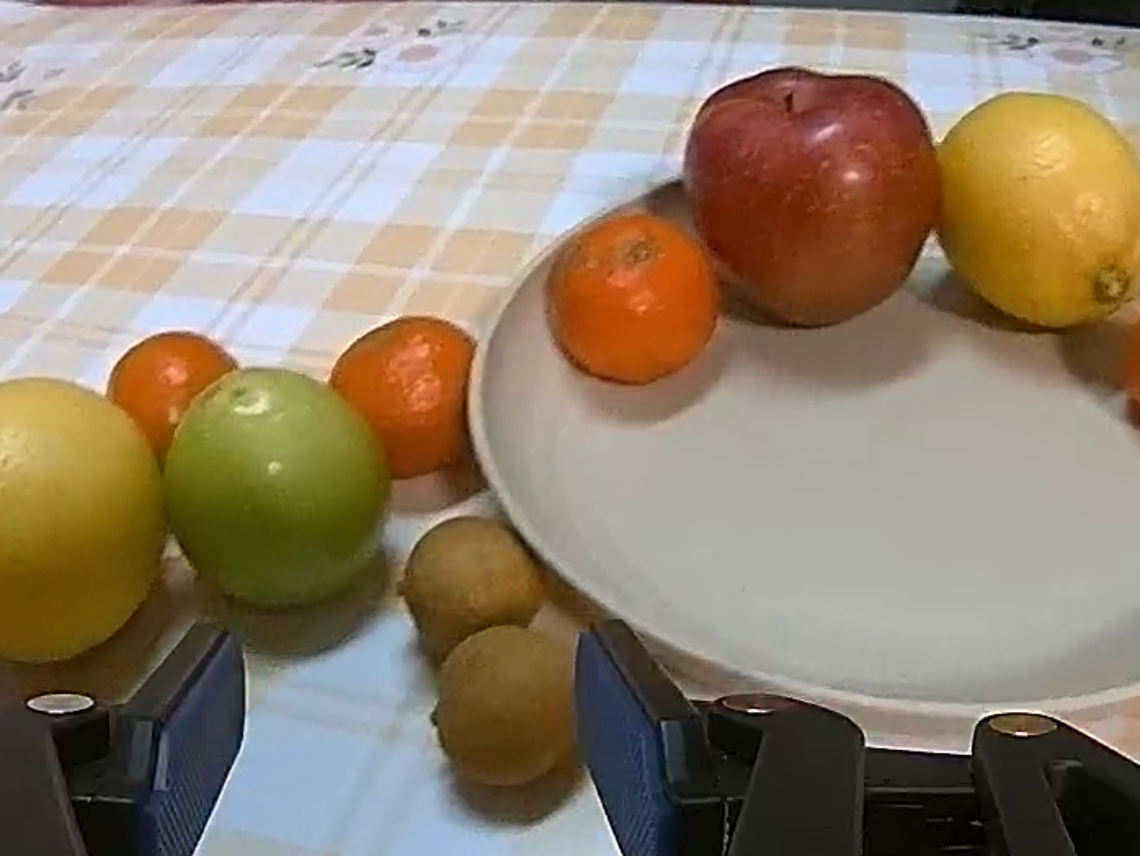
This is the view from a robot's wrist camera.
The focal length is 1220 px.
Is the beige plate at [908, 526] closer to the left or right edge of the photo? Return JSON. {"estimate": "right"}
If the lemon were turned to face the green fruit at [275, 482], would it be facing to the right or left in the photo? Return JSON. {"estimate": "left"}
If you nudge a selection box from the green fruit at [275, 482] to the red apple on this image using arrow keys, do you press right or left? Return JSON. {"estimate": "right"}
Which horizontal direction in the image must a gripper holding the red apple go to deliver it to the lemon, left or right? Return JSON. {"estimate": "right"}
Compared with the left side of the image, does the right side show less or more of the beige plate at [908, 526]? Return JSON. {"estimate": "more"}
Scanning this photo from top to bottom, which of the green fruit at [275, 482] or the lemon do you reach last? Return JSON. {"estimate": "the green fruit"}
